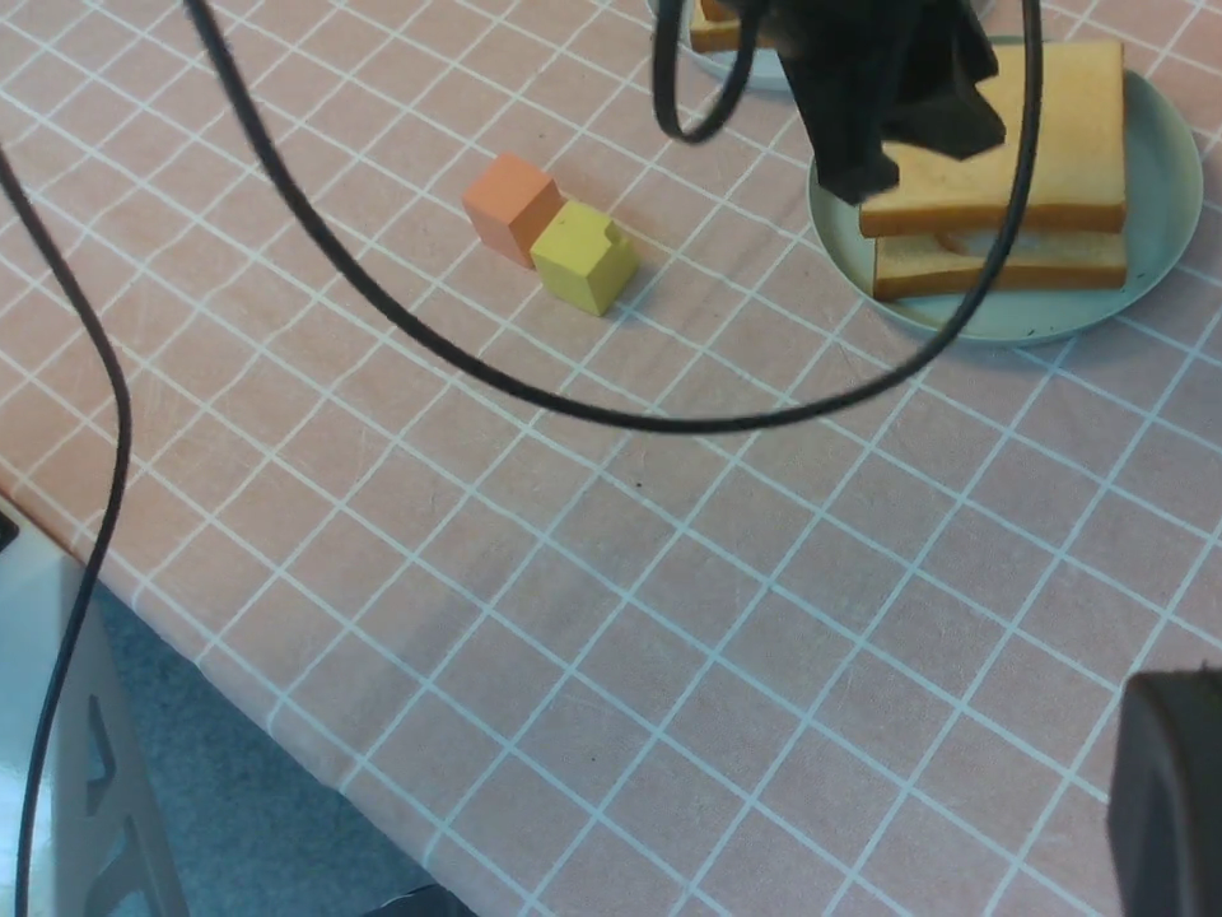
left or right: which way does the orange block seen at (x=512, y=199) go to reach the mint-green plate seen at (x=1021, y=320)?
right

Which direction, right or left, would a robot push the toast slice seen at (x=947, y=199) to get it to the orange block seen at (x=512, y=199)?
left

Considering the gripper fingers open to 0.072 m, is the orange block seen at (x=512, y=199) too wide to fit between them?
no

